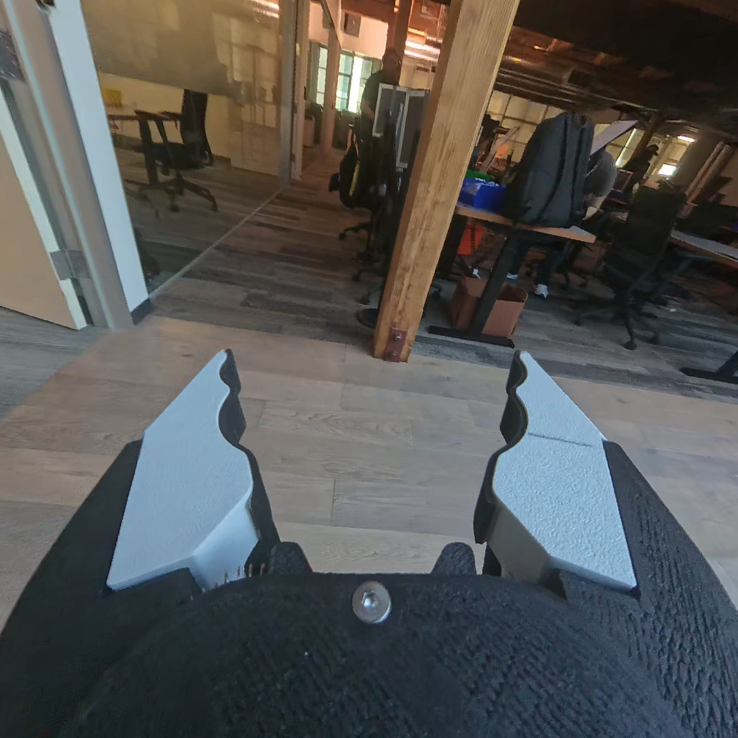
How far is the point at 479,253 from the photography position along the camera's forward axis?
343.6 cm

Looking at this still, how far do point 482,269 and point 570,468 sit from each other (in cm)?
321.7

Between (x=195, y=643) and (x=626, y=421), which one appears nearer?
(x=195, y=643)

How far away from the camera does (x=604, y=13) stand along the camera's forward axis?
157.09 inches

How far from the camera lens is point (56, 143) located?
1.136m

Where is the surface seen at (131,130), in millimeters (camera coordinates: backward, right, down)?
(-1673, -1176, -1179)

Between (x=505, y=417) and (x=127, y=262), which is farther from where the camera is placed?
(x=127, y=262)

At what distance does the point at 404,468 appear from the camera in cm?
120.5

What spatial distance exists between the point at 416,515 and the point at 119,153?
7.095ft

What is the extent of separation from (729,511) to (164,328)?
2616 millimetres

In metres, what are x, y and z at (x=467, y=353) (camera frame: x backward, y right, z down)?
(-1.983, 0.597, -0.094)

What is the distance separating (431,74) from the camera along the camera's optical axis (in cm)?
472.2

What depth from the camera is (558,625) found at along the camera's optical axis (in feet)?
0.152

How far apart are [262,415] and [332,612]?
1.314 meters

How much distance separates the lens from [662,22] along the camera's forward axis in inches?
154.88

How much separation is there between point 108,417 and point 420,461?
1.123m

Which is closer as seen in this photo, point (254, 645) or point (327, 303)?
point (254, 645)

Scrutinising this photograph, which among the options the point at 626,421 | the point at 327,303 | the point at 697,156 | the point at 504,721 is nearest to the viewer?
the point at 504,721

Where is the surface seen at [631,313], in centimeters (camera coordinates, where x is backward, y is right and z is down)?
(-280.5, 226.4, -47.2)

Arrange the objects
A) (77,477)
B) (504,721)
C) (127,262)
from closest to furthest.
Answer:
(504,721), (77,477), (127,262)

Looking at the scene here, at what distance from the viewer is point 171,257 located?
86.16 inches

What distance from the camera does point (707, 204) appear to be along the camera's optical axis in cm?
324.7

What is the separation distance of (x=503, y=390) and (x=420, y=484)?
0.817m
